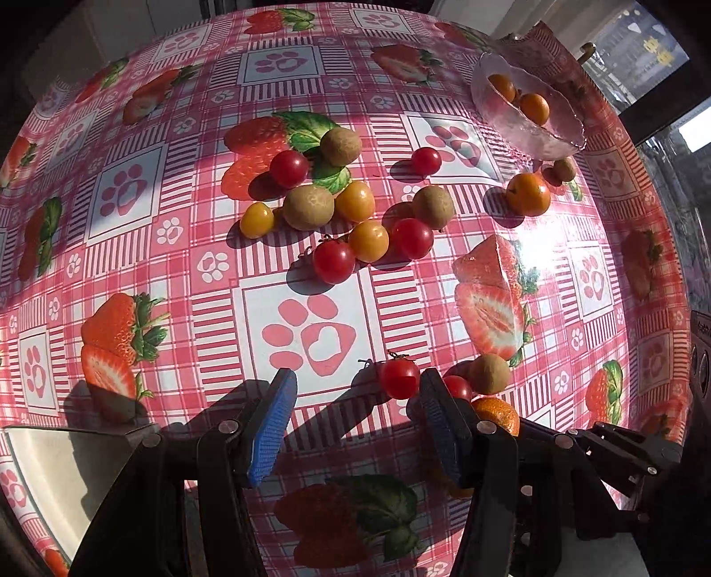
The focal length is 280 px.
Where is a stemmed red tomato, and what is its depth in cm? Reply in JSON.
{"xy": [398, 377], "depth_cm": 13.2}
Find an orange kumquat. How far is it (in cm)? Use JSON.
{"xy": [528, 194], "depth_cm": 15.7}
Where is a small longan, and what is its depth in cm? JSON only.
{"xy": [565, 168], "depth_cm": 18.7}
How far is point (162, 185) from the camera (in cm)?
14.2
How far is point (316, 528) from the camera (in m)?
0.125
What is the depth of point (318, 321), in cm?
14.7
